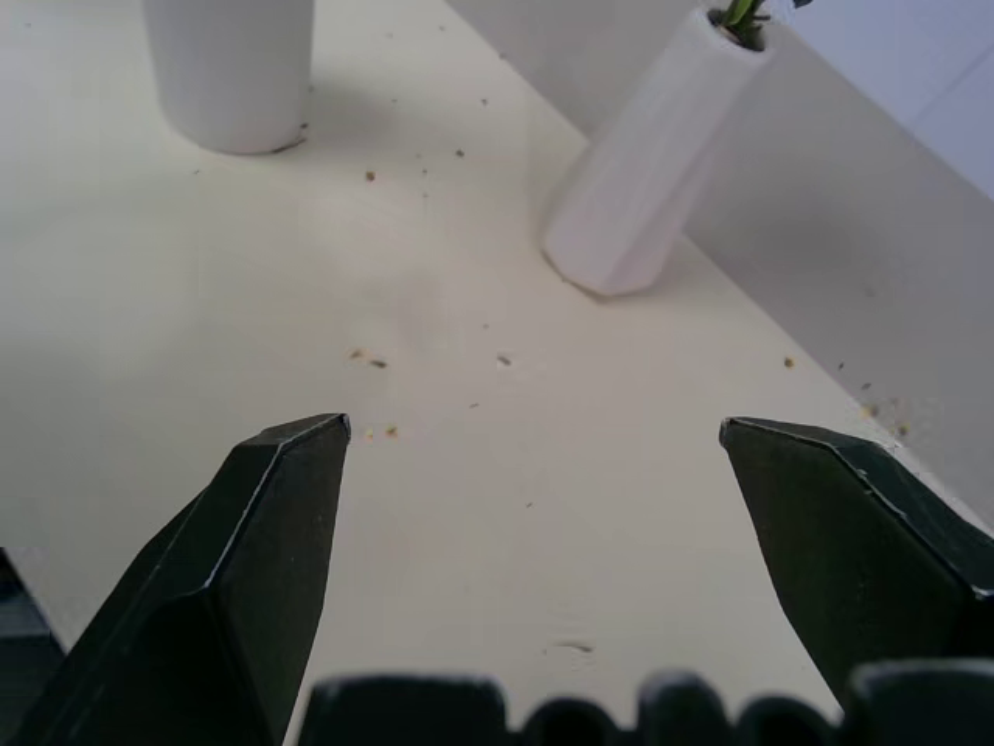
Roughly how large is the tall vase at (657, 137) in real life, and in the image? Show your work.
Real size ≈ 14.1 cm
Endpoints: (580, 286), (714, 28)
Size in the image = sqrt((714 - 580)^2 + (286 - 28)^2) = 291 px
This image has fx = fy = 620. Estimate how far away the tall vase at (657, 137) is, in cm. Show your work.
Depth = focal length * real size / size in the image = 620 * 14.1 / 291 = 30.0 cm
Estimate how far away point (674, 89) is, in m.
0.272
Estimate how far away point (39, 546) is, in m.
0.209
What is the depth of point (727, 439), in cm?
10.4
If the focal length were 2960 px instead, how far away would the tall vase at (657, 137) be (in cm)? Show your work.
Depth = focal length * real size / size in the image = 2960 * 14.1 / 291 = 143.4 cm
